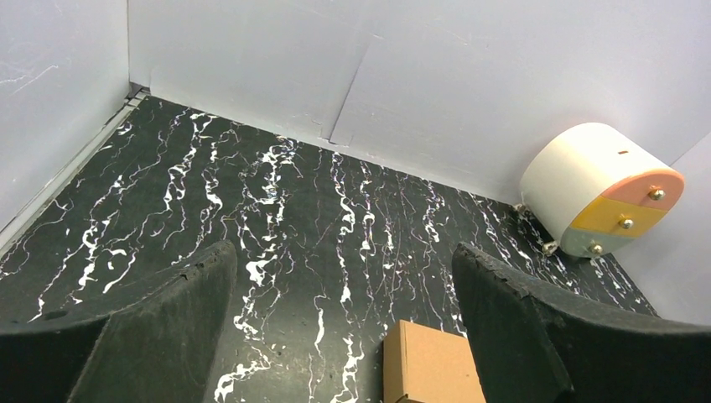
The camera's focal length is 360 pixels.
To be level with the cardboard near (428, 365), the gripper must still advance 3.8 centimetres.
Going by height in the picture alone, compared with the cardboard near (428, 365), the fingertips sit higher.
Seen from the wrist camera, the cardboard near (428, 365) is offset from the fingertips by 9.1 centimetres right.
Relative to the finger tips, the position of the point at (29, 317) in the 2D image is lower.
